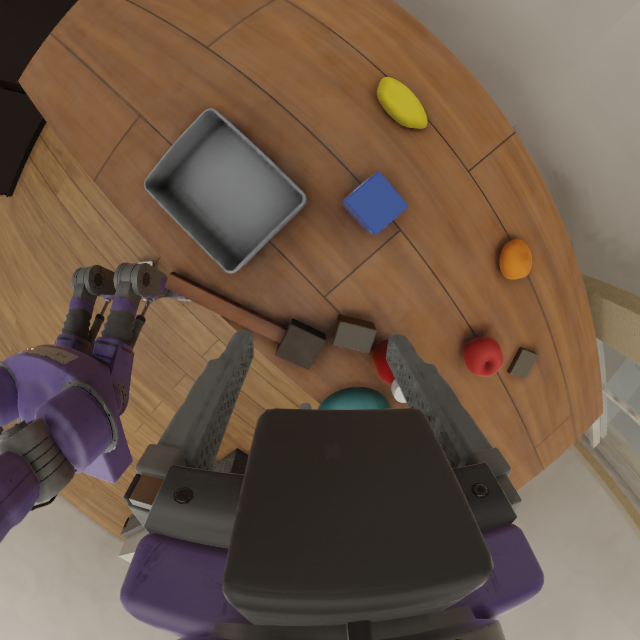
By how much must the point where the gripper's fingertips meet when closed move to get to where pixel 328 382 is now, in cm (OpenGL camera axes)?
(1.2, -7.6, -24.0)

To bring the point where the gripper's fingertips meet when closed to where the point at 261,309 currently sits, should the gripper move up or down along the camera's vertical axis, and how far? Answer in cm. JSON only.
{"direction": "up", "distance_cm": 2.9}

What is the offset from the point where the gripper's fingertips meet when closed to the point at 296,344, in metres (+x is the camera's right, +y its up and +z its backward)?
(-0.031, -0.016, -0.190)

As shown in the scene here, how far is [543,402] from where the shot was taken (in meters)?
0.45

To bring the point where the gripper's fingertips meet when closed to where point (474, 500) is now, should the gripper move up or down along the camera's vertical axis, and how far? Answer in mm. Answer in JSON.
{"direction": "down", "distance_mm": 26}

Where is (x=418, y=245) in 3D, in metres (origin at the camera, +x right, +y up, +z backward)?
(0.126, 0.095, -0.339)

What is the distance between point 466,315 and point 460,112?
0.29 metres

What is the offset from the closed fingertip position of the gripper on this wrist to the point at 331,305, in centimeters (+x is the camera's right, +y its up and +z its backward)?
(1.4, 3.4, -19.8)

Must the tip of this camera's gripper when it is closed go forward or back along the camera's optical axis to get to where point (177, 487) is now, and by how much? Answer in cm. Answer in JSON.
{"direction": "back", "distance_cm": 11.8}

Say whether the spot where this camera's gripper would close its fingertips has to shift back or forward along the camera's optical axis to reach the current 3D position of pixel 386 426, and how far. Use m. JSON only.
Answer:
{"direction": "back", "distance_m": 0.124}

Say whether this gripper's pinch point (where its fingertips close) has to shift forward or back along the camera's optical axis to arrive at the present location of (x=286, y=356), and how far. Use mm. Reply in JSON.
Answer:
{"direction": "forward", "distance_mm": 196}

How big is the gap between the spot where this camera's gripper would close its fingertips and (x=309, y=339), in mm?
189

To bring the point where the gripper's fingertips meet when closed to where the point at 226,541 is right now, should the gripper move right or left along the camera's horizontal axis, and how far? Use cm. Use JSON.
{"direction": "left", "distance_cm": 1.8}

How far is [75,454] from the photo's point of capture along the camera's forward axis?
12.38 inches

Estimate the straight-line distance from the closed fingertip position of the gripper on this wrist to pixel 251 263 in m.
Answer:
0.21

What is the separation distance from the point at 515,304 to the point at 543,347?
128 millimetres

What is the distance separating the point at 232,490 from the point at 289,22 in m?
0.46

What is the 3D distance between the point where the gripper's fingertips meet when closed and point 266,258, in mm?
208

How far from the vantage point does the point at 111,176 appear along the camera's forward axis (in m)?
0.29

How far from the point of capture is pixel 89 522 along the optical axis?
2020 millimetres
